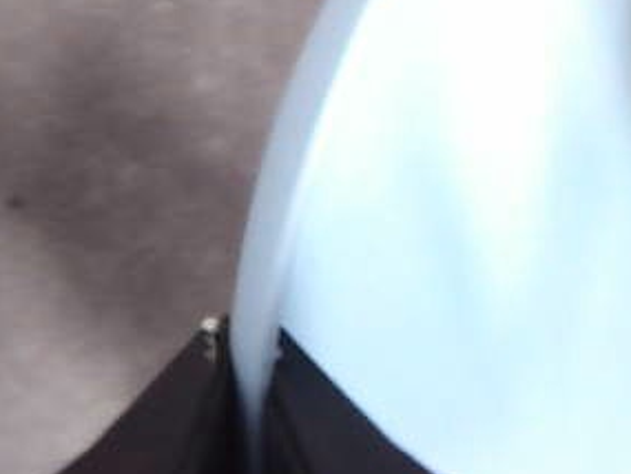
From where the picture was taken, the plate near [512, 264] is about 7 inches away.
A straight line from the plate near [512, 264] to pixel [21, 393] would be 6 inches long.
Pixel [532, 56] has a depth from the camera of 7 inches.
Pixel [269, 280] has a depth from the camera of 4 inches.
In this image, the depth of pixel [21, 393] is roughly 11 inches.
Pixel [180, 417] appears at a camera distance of 4 inches.
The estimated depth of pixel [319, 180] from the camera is 5 inches.
